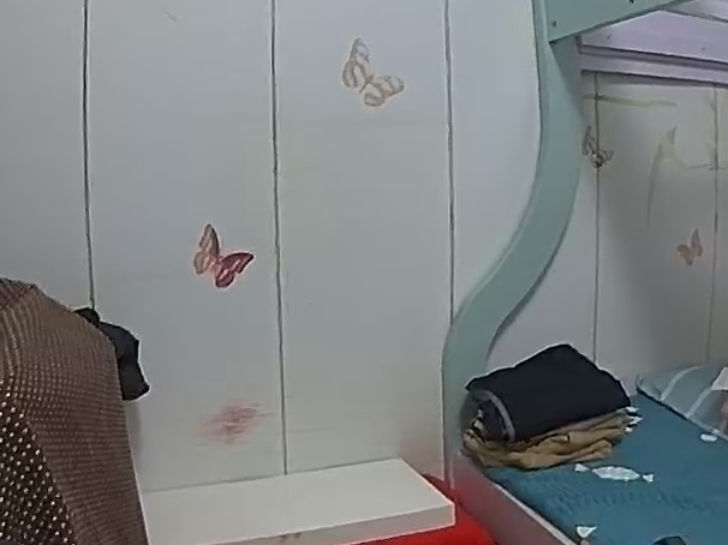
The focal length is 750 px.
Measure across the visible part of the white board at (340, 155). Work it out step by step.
Physical size ≈ 39.3 cm
Edge pixels: (276, 156), (448, 154)
Apparent size = √((448 - 276)² + (156 - 154)²) = 172 px
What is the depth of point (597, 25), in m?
1.436
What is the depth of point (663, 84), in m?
1.767
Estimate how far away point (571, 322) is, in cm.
181.3
